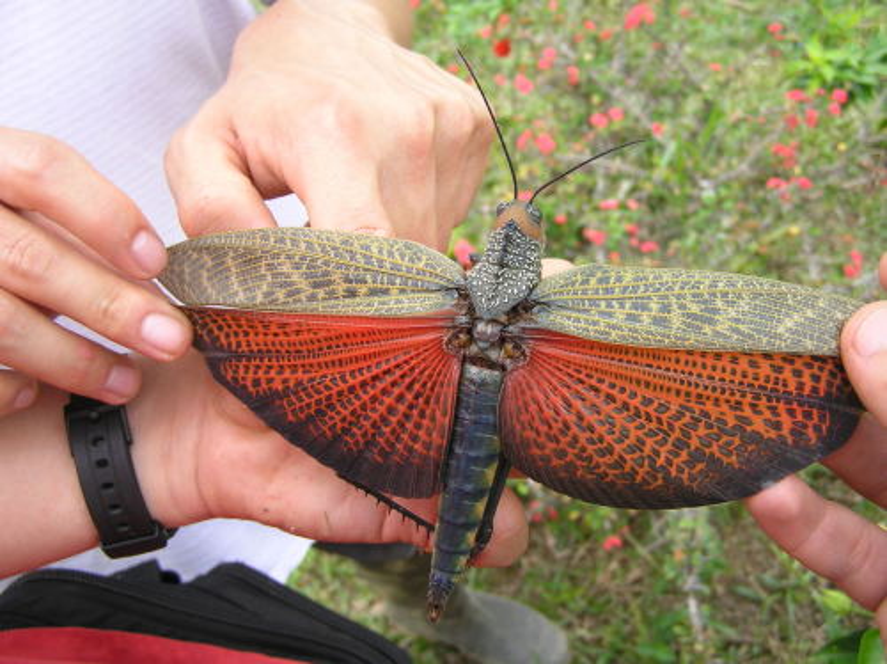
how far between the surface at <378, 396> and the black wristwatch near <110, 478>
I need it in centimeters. about 10.2 cm
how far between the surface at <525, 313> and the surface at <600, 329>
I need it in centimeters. about 2.6 cm
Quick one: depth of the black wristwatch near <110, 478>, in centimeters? about 34.3 cm
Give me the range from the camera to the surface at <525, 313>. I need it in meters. about 0.319 m
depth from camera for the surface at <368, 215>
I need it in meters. about 0.329 m
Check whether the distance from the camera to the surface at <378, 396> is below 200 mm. nope
